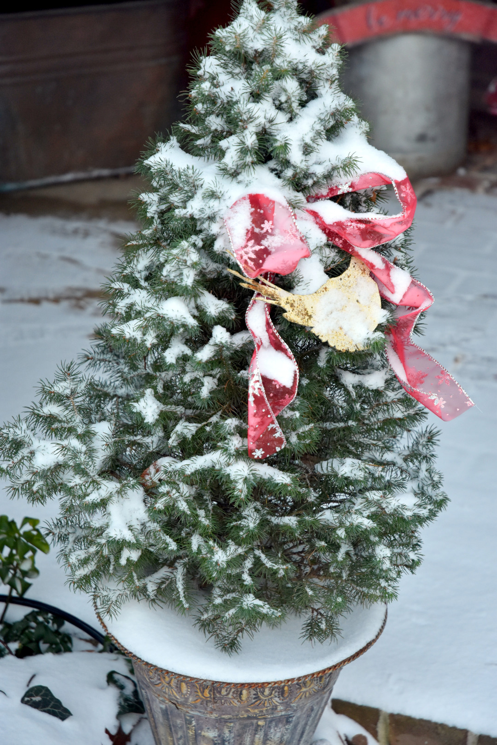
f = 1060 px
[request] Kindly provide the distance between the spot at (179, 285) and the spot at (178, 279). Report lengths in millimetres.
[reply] 11
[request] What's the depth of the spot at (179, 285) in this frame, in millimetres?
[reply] 1127
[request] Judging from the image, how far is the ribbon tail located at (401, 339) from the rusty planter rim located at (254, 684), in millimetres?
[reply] 426
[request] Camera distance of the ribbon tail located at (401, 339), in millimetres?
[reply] 1209
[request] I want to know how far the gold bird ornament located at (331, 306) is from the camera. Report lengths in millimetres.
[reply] 1144
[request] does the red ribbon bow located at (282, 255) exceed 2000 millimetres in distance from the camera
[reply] no
